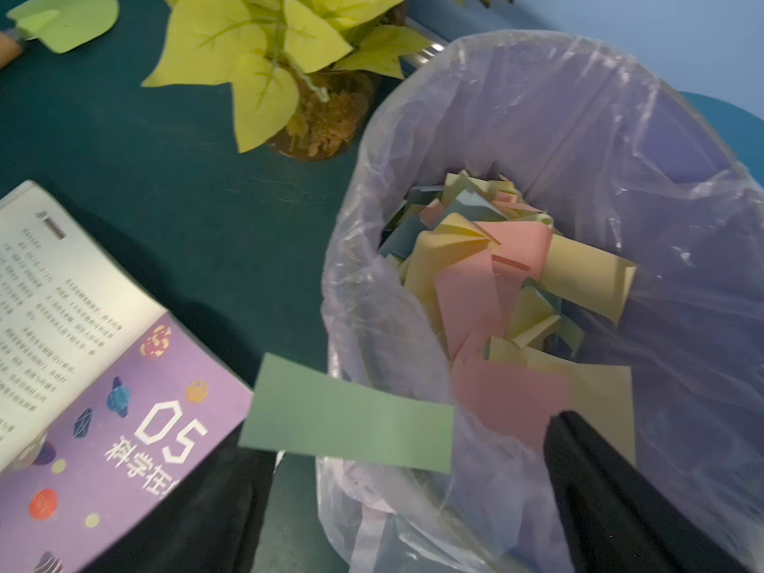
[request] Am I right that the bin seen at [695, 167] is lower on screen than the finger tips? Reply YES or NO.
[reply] NO.
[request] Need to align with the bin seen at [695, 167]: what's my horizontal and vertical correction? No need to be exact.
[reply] 181 mm to the right and 25 mm up.
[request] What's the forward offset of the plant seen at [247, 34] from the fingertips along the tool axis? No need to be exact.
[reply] It's 155 mm.
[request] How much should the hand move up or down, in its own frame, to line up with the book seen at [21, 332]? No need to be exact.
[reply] The gripper should go 120 mm down.
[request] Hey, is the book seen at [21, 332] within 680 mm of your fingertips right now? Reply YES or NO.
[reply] YES
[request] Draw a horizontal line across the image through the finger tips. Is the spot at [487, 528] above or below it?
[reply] In the image, the spot at [487, 528] is below the finger tips.
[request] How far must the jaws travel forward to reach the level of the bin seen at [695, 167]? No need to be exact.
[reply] Something like 158 mm.
